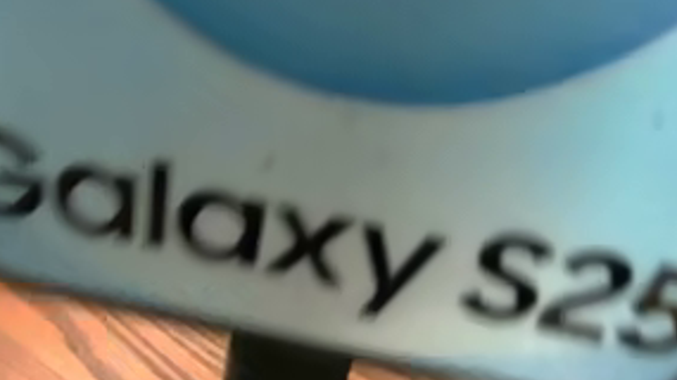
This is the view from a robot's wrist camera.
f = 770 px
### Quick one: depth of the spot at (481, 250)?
6.2 centimeters.

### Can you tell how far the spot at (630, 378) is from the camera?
6.7 centimeters.

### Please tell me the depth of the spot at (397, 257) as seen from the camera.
6.3 centimeters.

